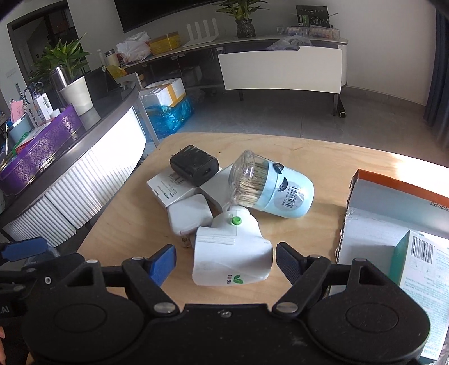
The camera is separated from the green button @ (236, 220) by 156mm.
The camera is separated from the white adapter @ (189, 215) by 192mm.
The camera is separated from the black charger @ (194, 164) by 211mm.
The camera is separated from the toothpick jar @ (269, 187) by 165mm.
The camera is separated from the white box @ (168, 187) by 226mm.
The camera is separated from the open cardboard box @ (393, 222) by 161mm.
